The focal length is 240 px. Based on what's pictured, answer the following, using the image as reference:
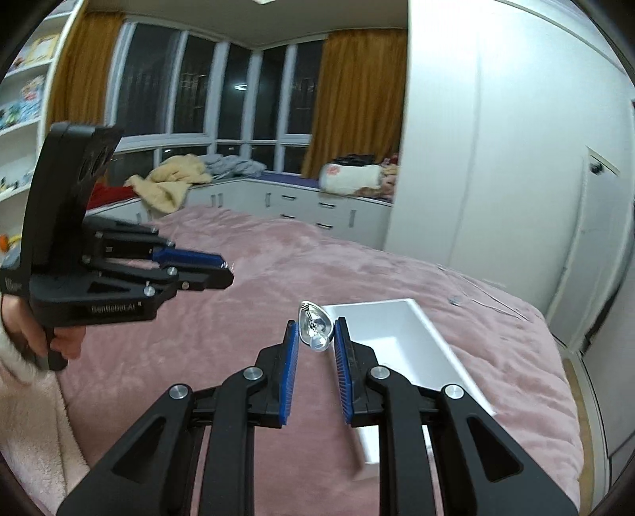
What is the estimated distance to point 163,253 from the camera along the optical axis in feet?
0.527

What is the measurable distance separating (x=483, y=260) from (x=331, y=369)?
4.032 feet

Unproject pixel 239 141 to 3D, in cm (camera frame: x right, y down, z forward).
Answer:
(-97.1, -152.5, 265.6)

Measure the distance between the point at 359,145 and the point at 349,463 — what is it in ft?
7.606

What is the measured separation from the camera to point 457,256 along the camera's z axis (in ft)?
4.096

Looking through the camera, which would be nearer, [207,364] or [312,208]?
[207,364]

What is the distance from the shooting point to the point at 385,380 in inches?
2.97

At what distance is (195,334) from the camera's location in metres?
0.417

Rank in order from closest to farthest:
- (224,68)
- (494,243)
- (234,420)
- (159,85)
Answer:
(234,420)
(494,243)
(159,85)
(224,68)

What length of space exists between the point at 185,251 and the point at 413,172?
4.171ft

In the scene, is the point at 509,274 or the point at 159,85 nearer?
the point at 509,274

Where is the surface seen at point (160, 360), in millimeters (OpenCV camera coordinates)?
(-283, 173, 347)

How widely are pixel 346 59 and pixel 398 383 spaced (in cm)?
257.4

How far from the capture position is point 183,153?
2.038 metres

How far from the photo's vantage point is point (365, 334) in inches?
18.83

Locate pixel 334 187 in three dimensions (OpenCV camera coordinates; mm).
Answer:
(123, -556, 1722)

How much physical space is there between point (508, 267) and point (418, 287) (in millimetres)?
948

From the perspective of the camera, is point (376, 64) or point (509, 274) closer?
point (509, 274)

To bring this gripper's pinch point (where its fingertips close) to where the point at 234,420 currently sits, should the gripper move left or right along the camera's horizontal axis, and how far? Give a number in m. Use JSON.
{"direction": "left", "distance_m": 0.025}

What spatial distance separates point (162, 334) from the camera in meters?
0.399

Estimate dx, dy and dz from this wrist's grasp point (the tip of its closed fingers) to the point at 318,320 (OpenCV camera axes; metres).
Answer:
(-0.001, -0.008, -0.006)

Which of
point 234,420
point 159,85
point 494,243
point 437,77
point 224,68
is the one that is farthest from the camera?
point 224,68

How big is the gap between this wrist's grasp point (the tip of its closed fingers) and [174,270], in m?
0.102

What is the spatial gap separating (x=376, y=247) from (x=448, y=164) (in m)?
0.840

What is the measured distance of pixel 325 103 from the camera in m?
1.974

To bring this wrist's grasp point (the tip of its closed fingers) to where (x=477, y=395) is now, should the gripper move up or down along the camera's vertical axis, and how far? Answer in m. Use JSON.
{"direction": "down", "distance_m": 0.146}

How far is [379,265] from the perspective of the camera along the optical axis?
0.797 meters
